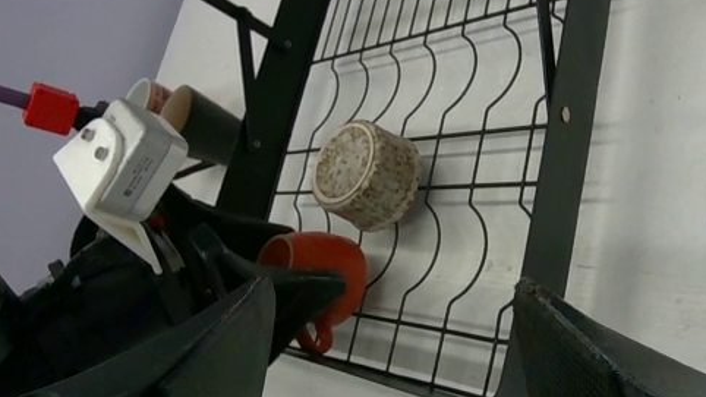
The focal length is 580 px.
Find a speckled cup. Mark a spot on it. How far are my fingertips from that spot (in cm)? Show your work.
Where the fingertips would meet: pixel (391, 267), depth ~ 14.9 cm
Speckled cup: pixel (368, 175), depth ~ 35.9 cm
Forward = object depth - fingertip depth = 35.9 - 14.9 = 21.0 cm
Right of the fingertips ~ -1.6 cm
Down from the fingertips ~ -3.2 cm
Total distance = sqrt(forward**2 + right**2 + down**2) = sqrt(21.0**2 + (-1.6)**2 + (-3.2)**2) = 21.3 cm
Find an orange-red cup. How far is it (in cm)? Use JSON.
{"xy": [328, 265], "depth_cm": 35.8}
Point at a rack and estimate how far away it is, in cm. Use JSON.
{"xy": [583, 57], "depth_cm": 31.0}
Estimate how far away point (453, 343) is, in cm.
35.8
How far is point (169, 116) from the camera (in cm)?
56.4
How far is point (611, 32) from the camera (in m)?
0.355
